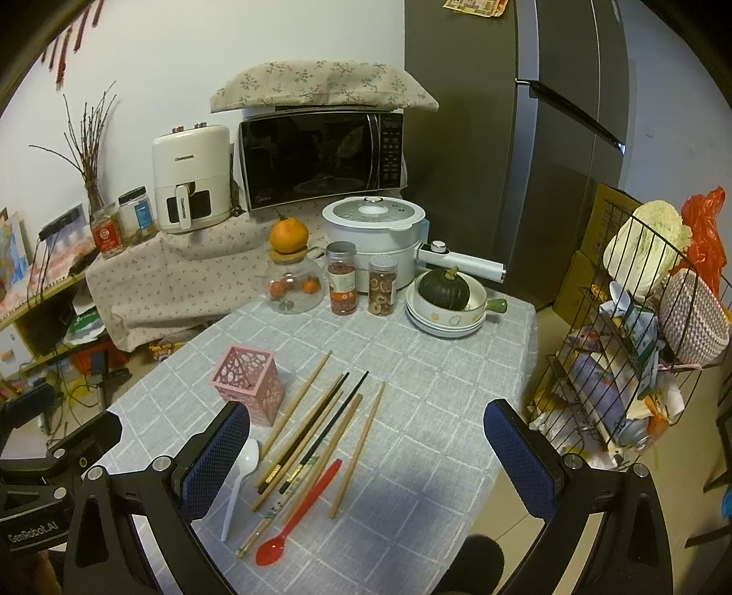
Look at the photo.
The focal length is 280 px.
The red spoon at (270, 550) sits 24.2 centimetres from the camera.
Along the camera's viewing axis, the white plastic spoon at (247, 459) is 34.4 centimetres out.
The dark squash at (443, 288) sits 50.5 centimetres from the camera.
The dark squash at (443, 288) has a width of 10.1 centimetres.
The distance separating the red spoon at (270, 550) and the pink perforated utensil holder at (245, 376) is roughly 26.8 centimetres.
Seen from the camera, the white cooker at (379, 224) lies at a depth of 53.8 centimetres.
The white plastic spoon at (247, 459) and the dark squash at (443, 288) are 43.7 centimetres apart.
